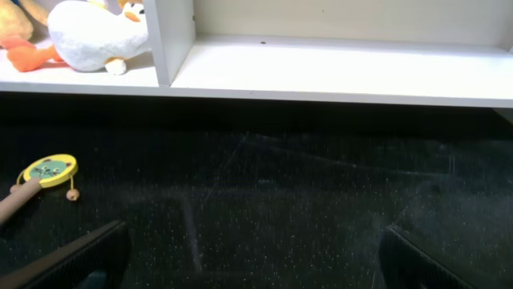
Q1. What sign is the wooden handle at <17, 199>'s horizontal offset from centre if leftward counts as positive, negative or positive?
A1. positive

Q2. When laying out callouts, which side of the rattle at <52, 169>, left or right, is farther from the gripper?
A2. left

